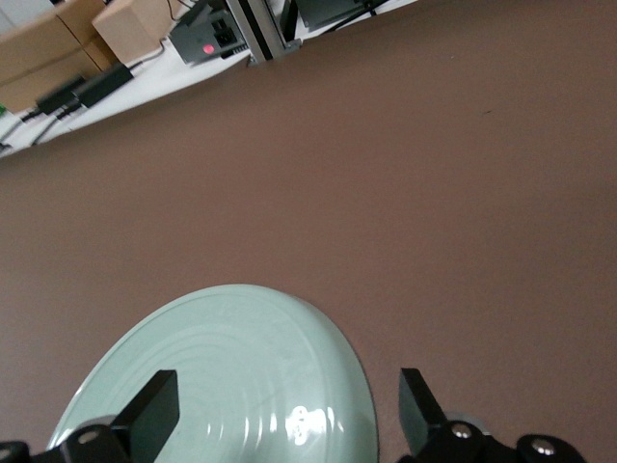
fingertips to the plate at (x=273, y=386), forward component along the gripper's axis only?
about 0.9 centimeters
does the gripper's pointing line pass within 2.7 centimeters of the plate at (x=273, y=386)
yes
